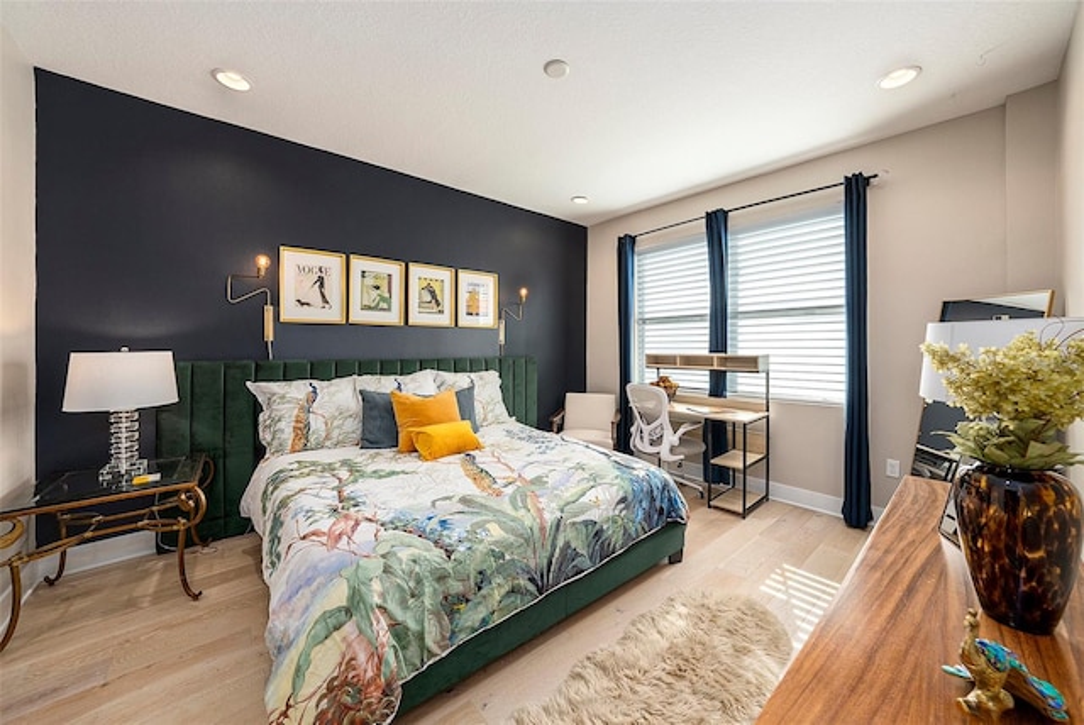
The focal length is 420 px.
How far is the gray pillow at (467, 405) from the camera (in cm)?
314.3
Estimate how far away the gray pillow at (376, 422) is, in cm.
276.6
